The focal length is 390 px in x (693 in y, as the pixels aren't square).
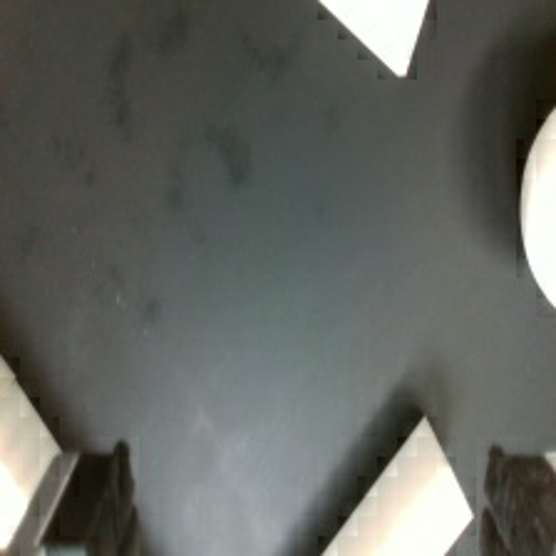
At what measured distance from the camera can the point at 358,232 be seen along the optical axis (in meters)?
0.20

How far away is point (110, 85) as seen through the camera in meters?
0.18

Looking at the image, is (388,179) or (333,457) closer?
(388,179)

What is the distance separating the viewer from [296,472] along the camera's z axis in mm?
217

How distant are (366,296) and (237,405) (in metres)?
0.08

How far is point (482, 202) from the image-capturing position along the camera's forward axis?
200 millimetres

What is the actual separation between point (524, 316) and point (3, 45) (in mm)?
268

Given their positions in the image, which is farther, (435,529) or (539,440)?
(539,440)

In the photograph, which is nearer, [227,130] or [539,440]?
[227,130]

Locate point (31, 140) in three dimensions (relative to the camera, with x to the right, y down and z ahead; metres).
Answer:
(-0.117, -0.035, 0.184)

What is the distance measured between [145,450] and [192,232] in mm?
73

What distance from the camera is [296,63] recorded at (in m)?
0.18

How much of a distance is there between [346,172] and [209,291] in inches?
3.01

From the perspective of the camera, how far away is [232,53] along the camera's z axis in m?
0.18

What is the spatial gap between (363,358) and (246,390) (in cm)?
6.3

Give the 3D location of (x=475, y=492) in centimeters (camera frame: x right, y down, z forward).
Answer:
(11.1, 7.1, 22.6)

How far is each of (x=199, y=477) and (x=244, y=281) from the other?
6.7 centimetres

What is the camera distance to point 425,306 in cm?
20.7

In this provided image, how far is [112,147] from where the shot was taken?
186mm

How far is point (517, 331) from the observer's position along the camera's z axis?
0.696ft

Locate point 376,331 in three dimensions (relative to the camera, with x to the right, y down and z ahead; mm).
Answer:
(50, 17, 208)
